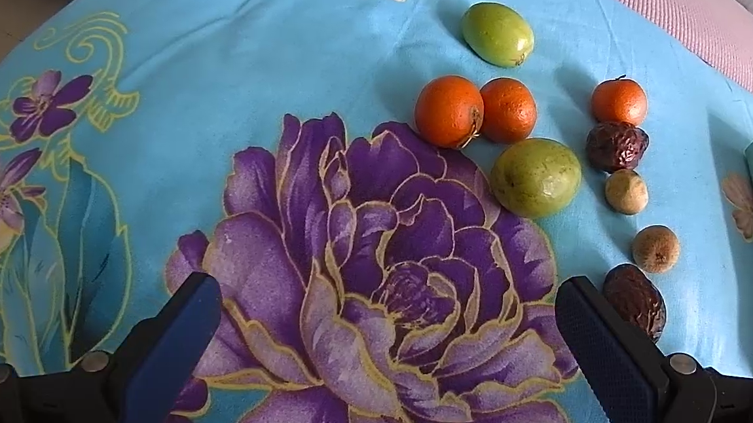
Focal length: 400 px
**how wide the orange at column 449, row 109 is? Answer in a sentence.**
A gripper closing on the orange at column 449, row 109 needs an opening of about 3.3 cm.

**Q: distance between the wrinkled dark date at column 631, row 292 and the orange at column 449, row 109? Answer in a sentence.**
Going straight from the wrinkled dark date at column 631, row 292 to the orange at column 449, row 109 covers 11.7 cm.

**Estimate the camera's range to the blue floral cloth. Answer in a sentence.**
The camera sees the blue floral cloth at a depth of 12.9 cm.

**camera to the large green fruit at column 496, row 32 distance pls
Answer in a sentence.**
In camera coordinates, the large green fruit at column 496, row 32 has a depth of 23.3 cm.

